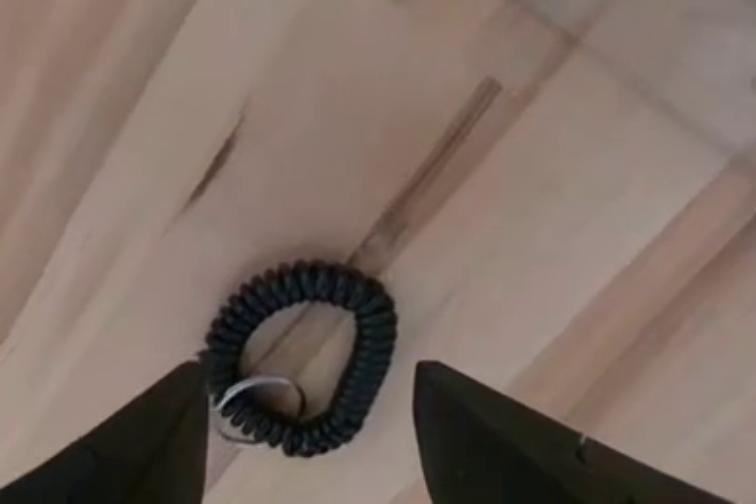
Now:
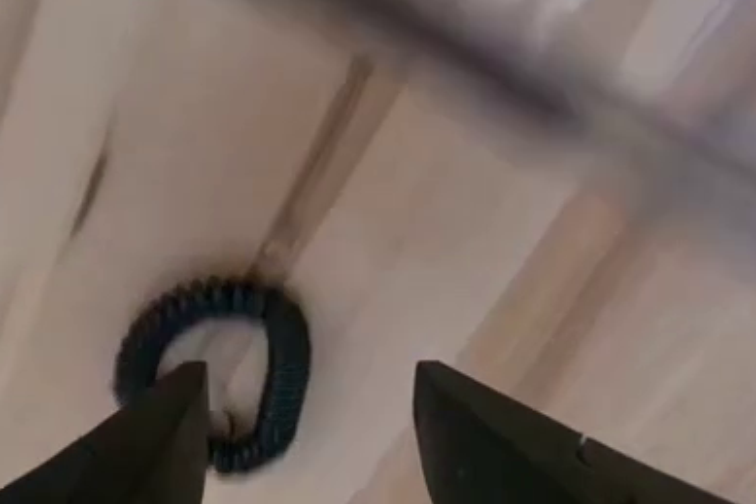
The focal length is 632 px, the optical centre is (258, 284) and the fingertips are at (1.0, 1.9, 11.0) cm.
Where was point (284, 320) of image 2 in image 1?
[375, 309]
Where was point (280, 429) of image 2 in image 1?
[352, 413]
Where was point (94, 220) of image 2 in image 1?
[209, 196]
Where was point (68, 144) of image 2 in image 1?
[201, 124]
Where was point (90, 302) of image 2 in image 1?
[192, 270]
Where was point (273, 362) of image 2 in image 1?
[357, 348]
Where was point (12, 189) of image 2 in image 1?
[138, 158]
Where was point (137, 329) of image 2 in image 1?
[236, 300]
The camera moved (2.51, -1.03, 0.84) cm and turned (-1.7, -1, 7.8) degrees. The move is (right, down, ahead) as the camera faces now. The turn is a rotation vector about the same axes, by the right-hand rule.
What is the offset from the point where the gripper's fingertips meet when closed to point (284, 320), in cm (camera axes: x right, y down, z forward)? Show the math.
Same point in image 1: (375, 309)
Lens distortion: small
Without the rotation = (375, 309) rotated by (1.7, 1, -7.8) degrees = (387, 273)
Shift in x = 387 − 284 = 103 px
Pixels from centre = 387 − 258 = 129 px
Depth = (focal length × move right − pixels from centre × move ahead) ÷ shift = (632 × 2.51 − 129 × 0.84) ÷ 103 = (1586.32 − 108.36) ÷ 103 = 1477.96 ÷ 103 = 14.3 cm
Right of the camera = (x − centre x) × depth ÷ focal length = (284 − 258) × 14.3 ÷ 632 = 0.6 cm
Down from the camera = (y − centre y) × depth ÷ focal length = (320 − 284) × 14.3 ÷ 632 = 0.8 cm
From the fingertips = (right, down, depth) − fingertips = (0.6, 0.8, 14.3) − (1.0, 1.9, 11.0) = (-0.4, -1.1, 3.3) cm
Between the fingers? no
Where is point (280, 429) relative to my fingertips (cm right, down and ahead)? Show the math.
Same point in image 1: (352, 413)
Lens distortion: small
Without the rotation = (352, 413) rotated by (1.7, 1, -7.8) degrees = (378, 379)
Shift in x = 378 − 280 = 98 px
Pixels from centre = 378 − 258 = 120 px
Depth = (focal length × move right − pixels from centre × move ahead) ÷ shift = (632 × 2.51 − 120 × 0.84) ÷ 98 = (1586.32 − 100.8) ÷ 98 = 1485.52 ÷ 98 = 15.2 cm
Right of the camera = (x − centre x) × depth ÷ focal length = (280 − 258) × 15.2 ÷ 632 = 0.5 cm
Down from the camera = (y − centre y) × depth ÷ focal length = (429 − 284) × 15.2 ÷ 632 = 3.5 cm
From the fingertips = (right, down, depth) − fingertips = (0.5, 3.5, 15.2) − (1.0, 1.9, 11.0) = (-0.5, 1.6, 4.2) cm
Between the fingers? no
